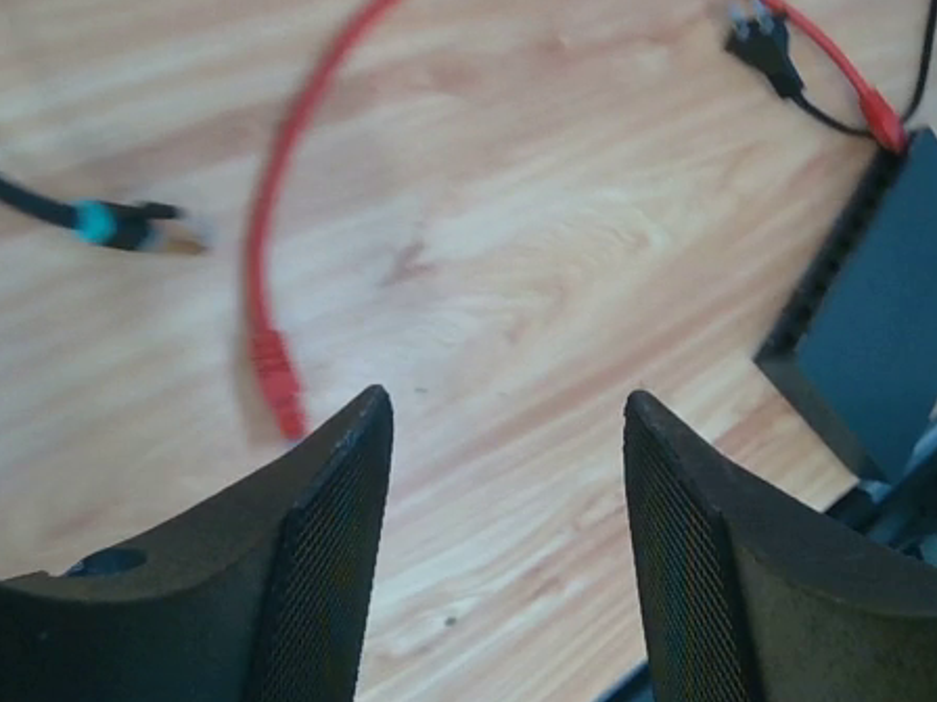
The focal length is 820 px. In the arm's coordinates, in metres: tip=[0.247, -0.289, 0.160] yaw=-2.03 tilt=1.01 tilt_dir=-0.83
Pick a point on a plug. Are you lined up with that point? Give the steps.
Plug: at (760, 36)
Spot straight below the gripper: (297, 380)
Gap right in the image: about 0.209 m
Gap up in the image: about 0.156 m
Image right, in the arm's axes = (cos(yaw), sin(yaw)) = (cos(-2.03), sin(-2.03)) = (-0.443, -0.896)
Image up, in the arm's axes = (-sin(yaw), cos(yaw)) = (0.896, -0.443)
Move = gap right * image right + gap up * image up = 0.209 * (-0.443, -0.896) + 0.156 * (0.896, -0.443) = (0.047, -0.256) m
Target = tip + move = (0.247, -0.289) + (0.047, -0.256) = (0.294, -0.545) m
Length of the move = sqrt(0.047^2 + (-0.256)^2) = 0.260 m
Lined up (within 0.02 m)? 0.260 >= 0.02, so no
